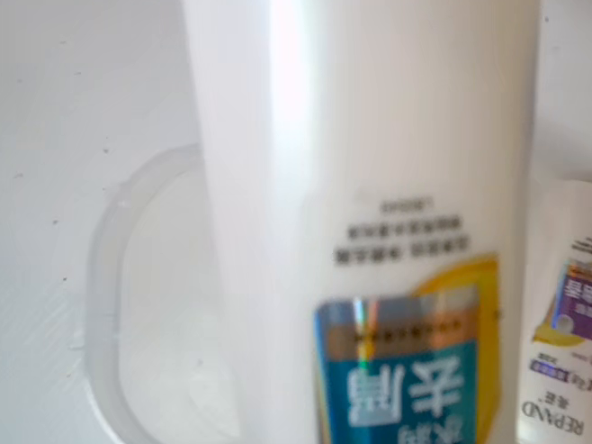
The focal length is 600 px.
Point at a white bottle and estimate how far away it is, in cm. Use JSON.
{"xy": [369, 153], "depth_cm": 6.9}
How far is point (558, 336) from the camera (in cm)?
24.4
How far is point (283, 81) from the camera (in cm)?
6.8
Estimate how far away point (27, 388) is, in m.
0.301
